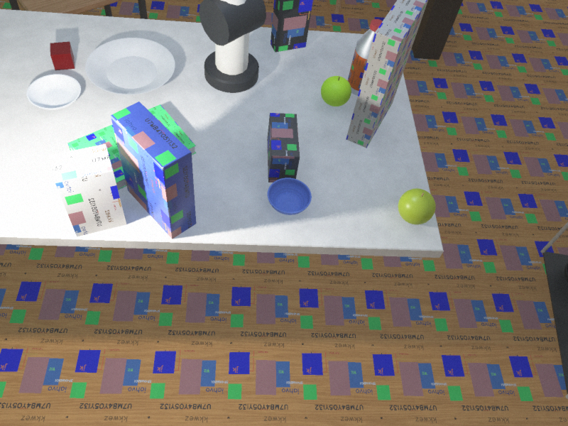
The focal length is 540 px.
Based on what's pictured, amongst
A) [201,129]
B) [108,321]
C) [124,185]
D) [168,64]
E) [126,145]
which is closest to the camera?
[126,145]

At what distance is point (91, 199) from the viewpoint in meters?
0.941

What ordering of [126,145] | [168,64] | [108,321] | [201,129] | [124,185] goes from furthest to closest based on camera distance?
[108,321] → [168,64] → [201,129] → [124,185] → [126,145]

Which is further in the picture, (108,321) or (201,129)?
(108,321)

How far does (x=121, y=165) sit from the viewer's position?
108.9 cm

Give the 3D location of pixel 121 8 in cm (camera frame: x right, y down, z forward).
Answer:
(-80.8, -101.7, 266.7)

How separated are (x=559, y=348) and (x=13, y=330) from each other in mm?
1786

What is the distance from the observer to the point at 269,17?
2743 millimetres

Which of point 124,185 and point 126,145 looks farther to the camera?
point 124,185

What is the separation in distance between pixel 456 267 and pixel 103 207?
139.8cm

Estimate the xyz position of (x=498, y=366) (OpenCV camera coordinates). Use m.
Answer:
(0.702, 0.504, 1.755)

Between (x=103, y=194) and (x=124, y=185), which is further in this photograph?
(x=124, y=185)

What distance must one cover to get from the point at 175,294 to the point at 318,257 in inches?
20.43

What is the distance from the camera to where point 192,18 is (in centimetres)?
267.9

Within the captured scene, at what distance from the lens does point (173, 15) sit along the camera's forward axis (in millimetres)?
2677

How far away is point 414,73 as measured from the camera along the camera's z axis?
259.2cm

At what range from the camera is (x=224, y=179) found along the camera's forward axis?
1123 mm

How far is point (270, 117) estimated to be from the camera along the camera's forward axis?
112.5cm

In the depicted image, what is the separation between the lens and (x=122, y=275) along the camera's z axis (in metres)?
1.818

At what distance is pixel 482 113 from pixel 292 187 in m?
1.676

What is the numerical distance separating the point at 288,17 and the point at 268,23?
1.484 metres

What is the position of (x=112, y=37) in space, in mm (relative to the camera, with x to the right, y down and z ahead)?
(-434, -443, 1354)

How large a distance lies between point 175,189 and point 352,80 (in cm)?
58.3
